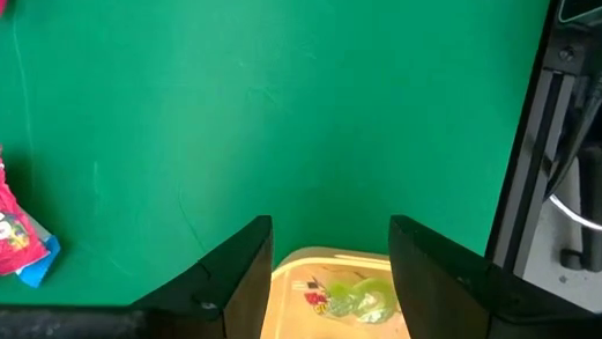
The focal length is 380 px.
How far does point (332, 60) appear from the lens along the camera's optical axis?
8.48 inches

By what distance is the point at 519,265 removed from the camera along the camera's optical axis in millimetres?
224

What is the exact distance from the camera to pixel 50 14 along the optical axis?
0.686 feet

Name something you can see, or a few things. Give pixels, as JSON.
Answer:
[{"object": "yellow tray", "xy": [336, 303]}]

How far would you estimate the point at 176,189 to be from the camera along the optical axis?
215mm

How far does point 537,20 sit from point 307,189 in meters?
0.163

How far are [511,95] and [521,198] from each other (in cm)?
6.0

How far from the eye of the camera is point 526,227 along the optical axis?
223mm

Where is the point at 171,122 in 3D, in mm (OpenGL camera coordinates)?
(-75, 28, -214)

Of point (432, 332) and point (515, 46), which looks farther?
point (515, 46)

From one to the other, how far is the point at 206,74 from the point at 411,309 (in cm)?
17.2

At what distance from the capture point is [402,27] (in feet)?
0.709

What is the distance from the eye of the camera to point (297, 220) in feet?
0.716

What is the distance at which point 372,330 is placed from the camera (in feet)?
0.705

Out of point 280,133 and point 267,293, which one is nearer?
point 267,293

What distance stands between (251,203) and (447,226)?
0.115 meters

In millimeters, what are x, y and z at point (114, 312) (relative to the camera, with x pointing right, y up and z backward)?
(-18, -14, -35)
